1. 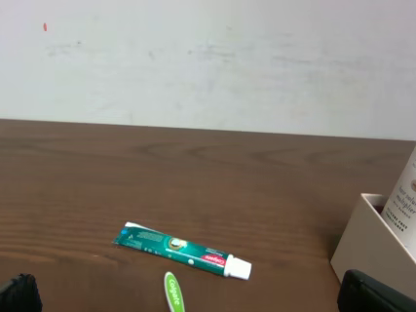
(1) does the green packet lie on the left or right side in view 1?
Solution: Left.
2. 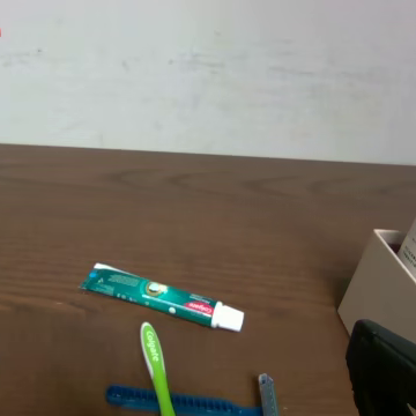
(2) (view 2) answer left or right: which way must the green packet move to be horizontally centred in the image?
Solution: Right.
